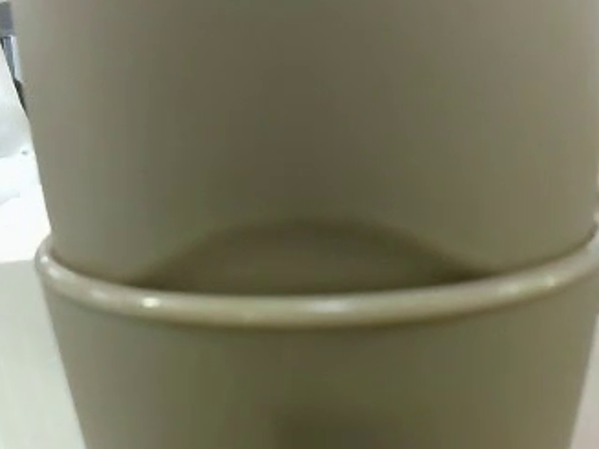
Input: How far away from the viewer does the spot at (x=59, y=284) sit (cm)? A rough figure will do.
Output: Approximately 7 cm
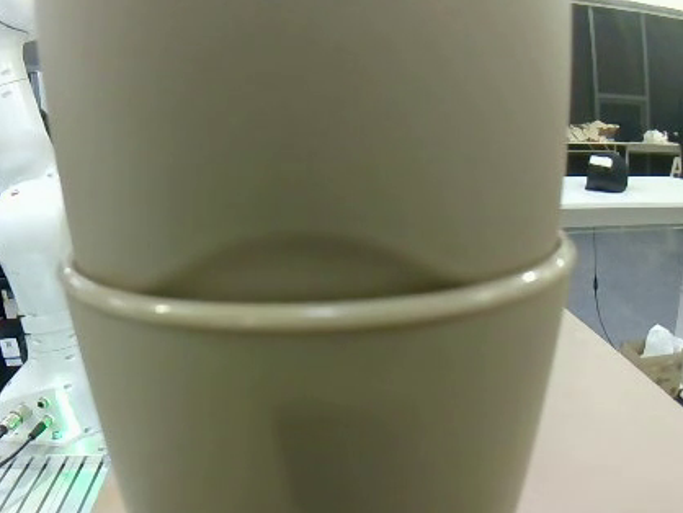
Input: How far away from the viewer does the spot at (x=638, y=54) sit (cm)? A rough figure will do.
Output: Approximately 614 cm
